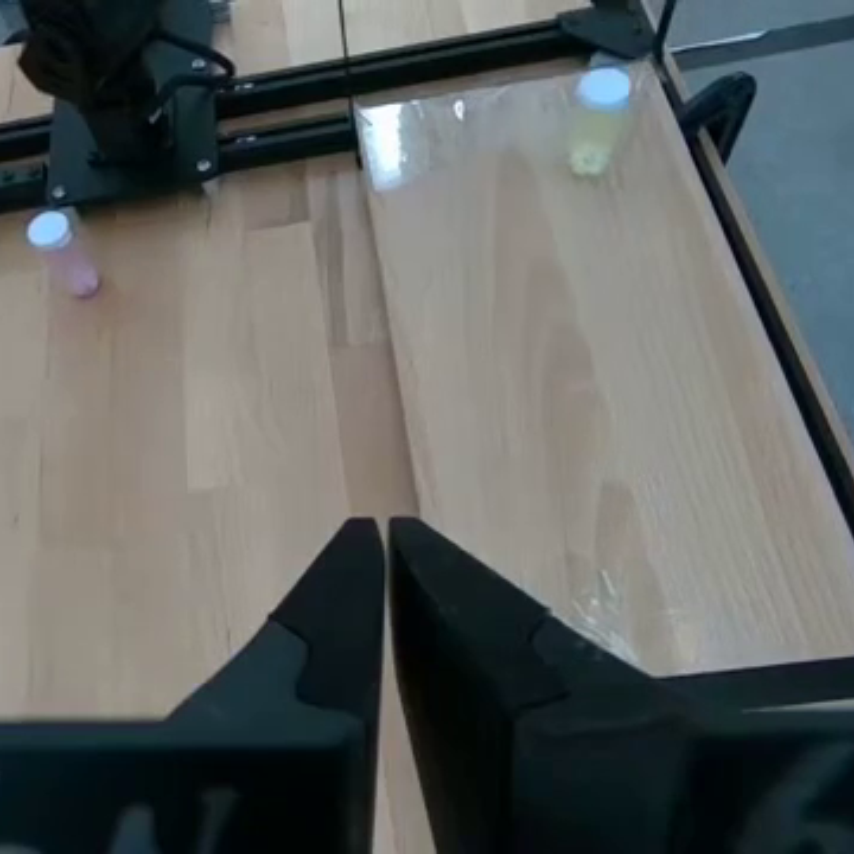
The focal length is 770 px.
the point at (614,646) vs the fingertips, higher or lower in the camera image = lower
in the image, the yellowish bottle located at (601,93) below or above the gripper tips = above
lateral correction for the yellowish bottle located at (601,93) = right
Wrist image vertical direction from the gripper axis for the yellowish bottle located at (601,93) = up
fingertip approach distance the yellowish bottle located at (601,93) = 13.9 inches
